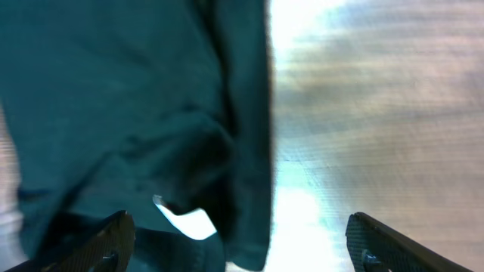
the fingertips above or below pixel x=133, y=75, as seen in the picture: Below.
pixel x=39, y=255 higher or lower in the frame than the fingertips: Lower.
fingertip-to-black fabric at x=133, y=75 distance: 15.1 cm.
